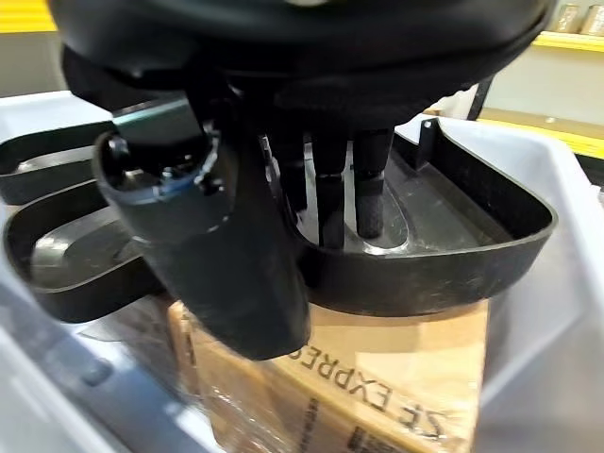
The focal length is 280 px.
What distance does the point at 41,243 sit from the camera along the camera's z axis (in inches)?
8.28

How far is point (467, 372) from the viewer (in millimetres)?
110

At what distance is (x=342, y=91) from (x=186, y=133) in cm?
3.0

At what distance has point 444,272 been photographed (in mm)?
104

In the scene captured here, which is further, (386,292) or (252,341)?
(386,292)

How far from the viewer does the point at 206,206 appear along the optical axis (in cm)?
5.2

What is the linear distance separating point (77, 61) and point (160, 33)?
0.020 metres

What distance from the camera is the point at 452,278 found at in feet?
0.348

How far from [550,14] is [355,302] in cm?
9.5

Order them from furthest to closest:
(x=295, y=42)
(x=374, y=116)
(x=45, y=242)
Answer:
(x=45, y=242), (x=374, y=116), (x=295, y=42)

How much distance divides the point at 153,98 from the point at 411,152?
199mm

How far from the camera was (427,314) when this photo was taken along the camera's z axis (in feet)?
0.402

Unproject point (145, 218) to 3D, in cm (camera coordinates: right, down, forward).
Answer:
(-2.7, -0.3, 5.1)

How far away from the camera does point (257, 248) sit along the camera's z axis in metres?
0.063

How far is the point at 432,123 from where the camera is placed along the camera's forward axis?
20.4 centimetres

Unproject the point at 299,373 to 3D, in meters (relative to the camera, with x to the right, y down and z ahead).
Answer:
(0.000, 0.053, 0.109)

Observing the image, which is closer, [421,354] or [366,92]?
[366,92]
